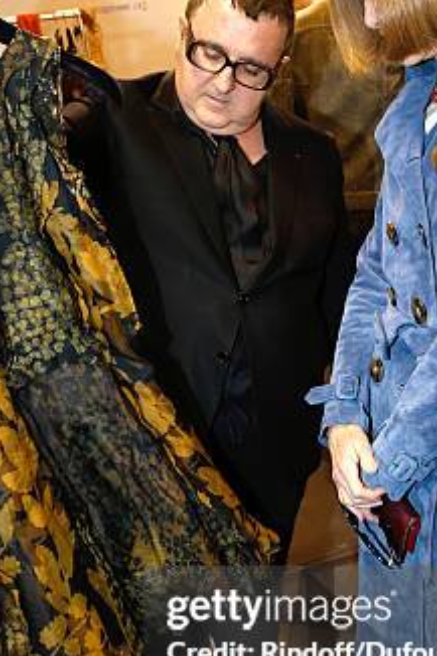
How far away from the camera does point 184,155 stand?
136 centimetres

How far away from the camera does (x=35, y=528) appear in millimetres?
1325

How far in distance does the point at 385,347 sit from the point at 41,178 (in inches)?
22.3

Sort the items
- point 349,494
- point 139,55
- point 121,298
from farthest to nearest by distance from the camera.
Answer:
point 139,55 > point 121,298 > point 349,494

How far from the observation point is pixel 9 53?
4.05 ft

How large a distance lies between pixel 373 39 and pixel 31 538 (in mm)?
913

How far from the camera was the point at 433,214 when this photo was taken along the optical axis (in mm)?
973

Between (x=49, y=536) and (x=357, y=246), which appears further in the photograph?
(x=357, y=246)

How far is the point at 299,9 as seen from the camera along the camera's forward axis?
257 cm

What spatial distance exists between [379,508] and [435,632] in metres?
0.21

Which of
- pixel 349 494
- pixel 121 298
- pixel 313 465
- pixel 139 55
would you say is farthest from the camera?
pixel 139 55

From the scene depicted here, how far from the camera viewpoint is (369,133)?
234cm

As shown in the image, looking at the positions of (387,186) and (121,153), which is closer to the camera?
(387,186)

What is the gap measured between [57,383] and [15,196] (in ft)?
0.96

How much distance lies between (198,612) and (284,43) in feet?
3.28

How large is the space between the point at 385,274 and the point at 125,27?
106 inches

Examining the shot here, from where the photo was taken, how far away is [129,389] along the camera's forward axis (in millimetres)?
1340

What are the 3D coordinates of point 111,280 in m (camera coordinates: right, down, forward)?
(-0.16, -0.07, 1.27)

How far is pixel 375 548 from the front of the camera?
43.6 inches

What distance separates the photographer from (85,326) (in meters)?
1.31

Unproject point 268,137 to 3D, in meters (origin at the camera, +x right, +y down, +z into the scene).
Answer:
(0.09, -0.32, 1.44)

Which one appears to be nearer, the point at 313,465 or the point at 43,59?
the point at 43,59

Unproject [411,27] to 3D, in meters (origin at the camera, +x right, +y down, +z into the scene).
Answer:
(0.21, -0.32, 0.92)
